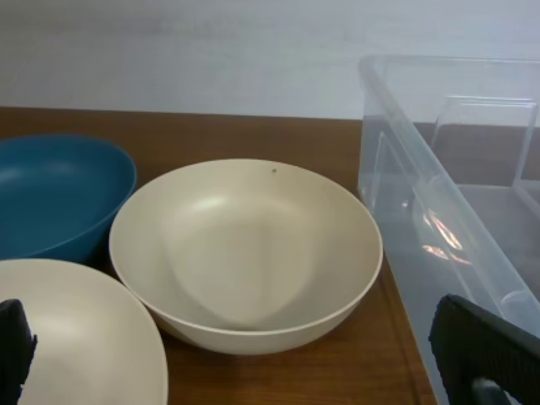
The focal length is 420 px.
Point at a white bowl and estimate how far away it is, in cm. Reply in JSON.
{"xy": [248, 240], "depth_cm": 37.4}
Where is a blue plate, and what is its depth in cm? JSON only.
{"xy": [20, 199], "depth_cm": 42.6}
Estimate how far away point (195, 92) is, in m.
0.615
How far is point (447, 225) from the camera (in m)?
0.181
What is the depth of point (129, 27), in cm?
57.5
